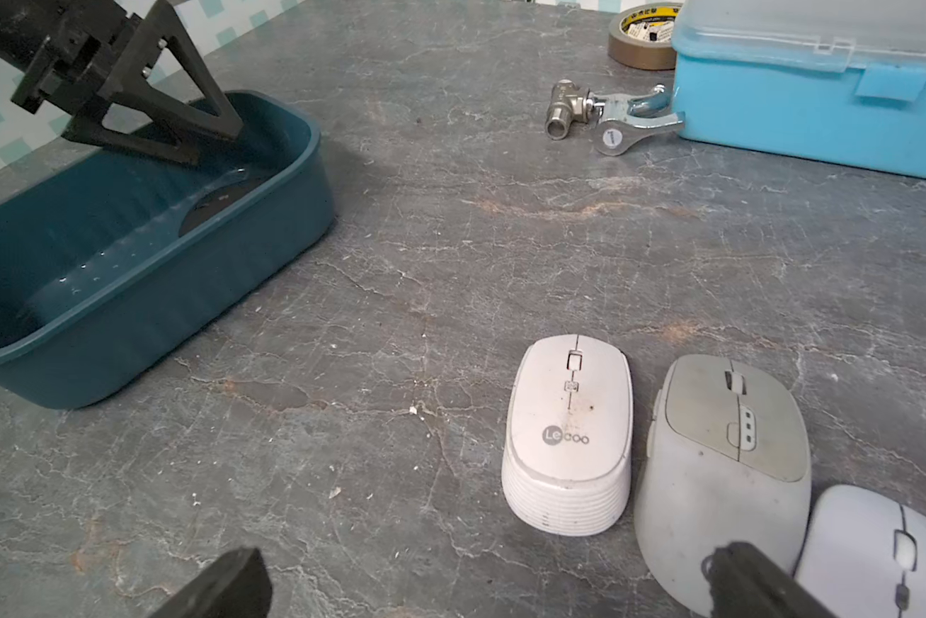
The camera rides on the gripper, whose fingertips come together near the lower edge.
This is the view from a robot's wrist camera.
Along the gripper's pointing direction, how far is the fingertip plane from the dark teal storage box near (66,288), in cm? The dark teal storage box near (66,288) is 26.9 cm ahead.
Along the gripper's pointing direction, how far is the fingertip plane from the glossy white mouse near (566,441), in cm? The glossy white mouse near (566,441) is 10.3 cm ahead.
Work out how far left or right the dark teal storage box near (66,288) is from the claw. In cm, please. Maybe 32.7 cm left.
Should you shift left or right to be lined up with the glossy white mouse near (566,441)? Right, no doubt.
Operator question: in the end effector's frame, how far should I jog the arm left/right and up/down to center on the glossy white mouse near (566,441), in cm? To center the glossy white mouse near (566,441) on the tool axis, the gripper moves 3.3 cm right and 5.3 cm down.
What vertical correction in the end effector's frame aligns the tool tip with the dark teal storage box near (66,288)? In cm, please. The up/down offset of the dark teal storage box near (66,288) from the tool axis, in the end effector's frame, is 5.8 cm down.
